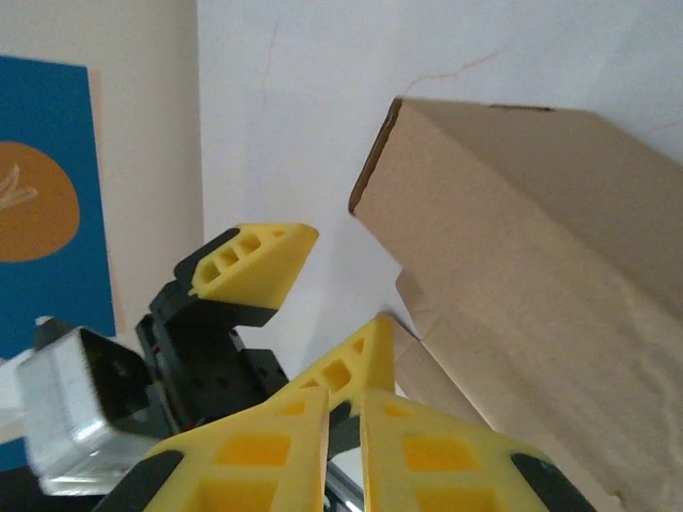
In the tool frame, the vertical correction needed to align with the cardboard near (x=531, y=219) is 3.0 cm up.
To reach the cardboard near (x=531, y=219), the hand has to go right.
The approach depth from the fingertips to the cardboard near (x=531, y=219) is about 3.7 cm.
